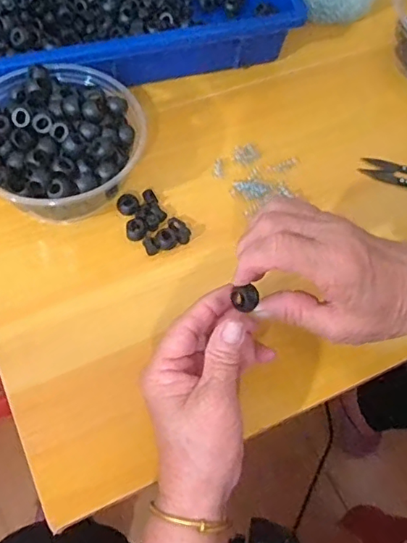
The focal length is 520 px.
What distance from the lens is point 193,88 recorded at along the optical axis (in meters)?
0.507

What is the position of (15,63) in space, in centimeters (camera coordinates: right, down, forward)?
(-15.3, -16.9, 42.3)

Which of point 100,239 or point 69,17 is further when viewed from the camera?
point 69,17

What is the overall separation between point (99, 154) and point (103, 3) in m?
0.224

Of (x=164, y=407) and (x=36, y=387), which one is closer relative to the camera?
(x=164, y=407)

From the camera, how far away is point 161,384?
30.3cm

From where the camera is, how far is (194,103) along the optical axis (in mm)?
496

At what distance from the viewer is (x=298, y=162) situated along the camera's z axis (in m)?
0.474

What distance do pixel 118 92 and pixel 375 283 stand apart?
251 millimetres

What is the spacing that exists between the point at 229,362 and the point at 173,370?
3.4cm

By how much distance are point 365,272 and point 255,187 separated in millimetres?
183

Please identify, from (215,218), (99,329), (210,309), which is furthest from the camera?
(215,218)

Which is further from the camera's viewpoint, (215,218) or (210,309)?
(215,218)

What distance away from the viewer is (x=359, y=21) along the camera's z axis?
1.851 ft

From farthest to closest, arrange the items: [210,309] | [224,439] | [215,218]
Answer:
[215,218], [210,309], [224,439]

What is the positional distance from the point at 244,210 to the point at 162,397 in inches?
7.59

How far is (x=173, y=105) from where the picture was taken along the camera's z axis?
1.618 feet

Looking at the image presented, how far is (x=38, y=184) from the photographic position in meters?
0.360

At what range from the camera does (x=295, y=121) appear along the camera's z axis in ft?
1.620

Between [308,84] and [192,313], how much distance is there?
1.018 ft

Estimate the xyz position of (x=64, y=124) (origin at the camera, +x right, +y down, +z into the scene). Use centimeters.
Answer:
(-10.4, -10.9, 38.8)

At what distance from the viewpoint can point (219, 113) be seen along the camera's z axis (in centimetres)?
49.0

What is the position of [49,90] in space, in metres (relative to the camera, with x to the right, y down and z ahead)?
(-0.121, -0.141, 0.407)
